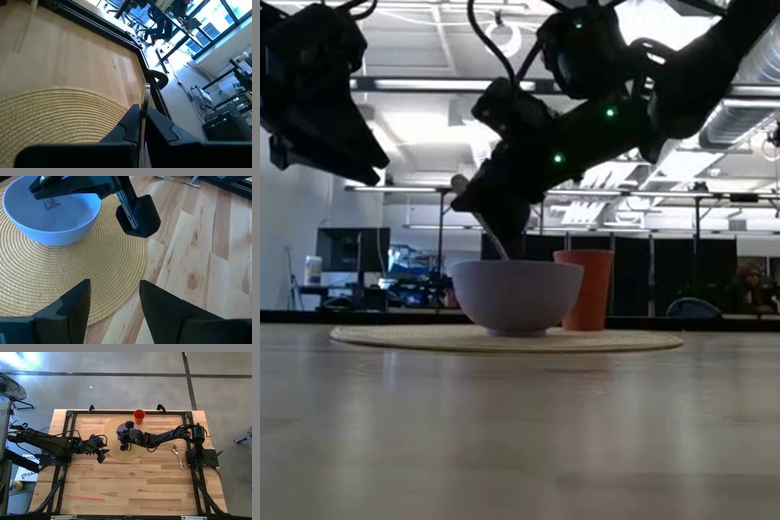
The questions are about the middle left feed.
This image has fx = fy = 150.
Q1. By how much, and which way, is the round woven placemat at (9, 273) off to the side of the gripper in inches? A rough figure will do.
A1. 7 left

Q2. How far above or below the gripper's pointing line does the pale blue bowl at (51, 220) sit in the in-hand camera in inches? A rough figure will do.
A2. 1 up

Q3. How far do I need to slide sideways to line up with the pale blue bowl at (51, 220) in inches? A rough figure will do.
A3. 5 left

